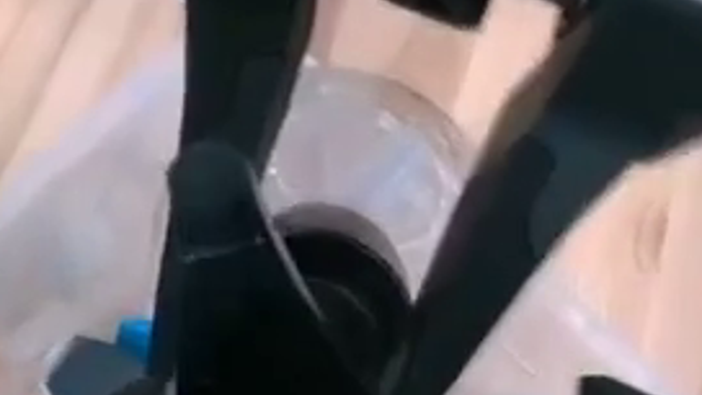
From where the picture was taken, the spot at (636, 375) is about 11.5 in away.
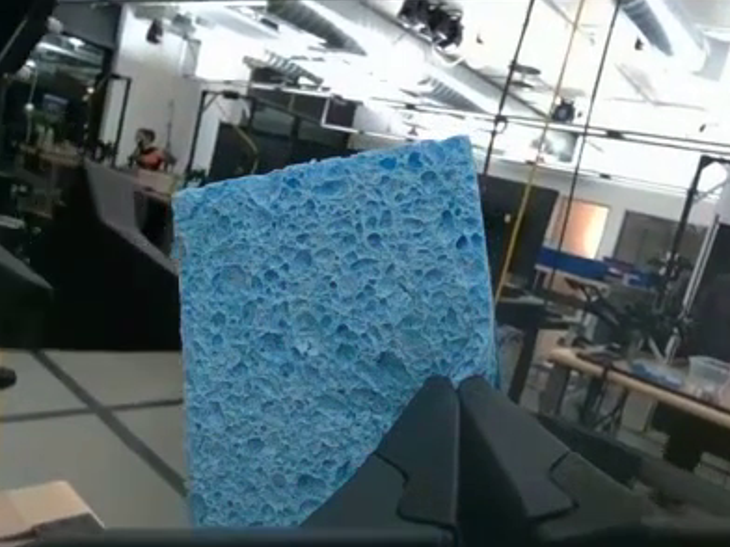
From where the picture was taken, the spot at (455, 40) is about 196.1 in away.
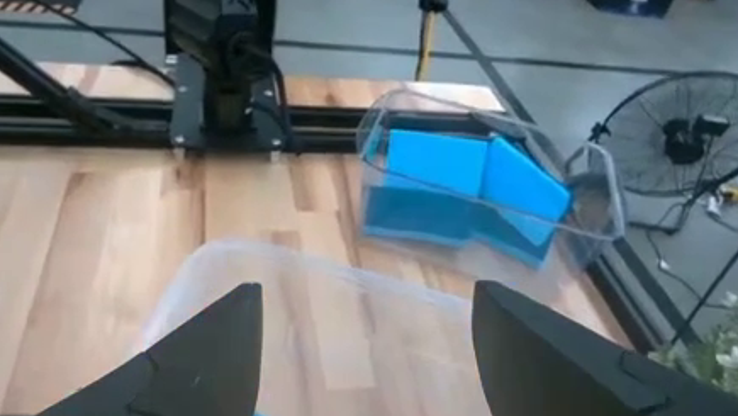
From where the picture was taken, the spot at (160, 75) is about 27.5 in away.
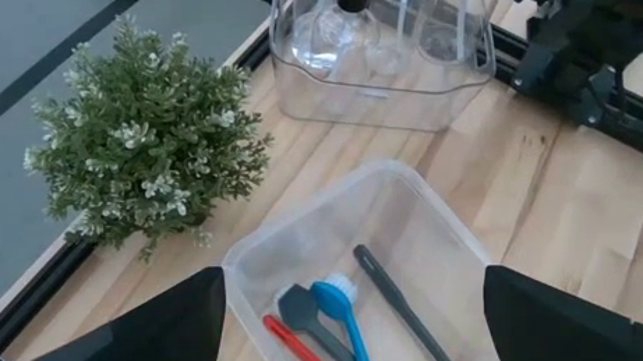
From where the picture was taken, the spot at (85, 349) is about 2.5 in away.
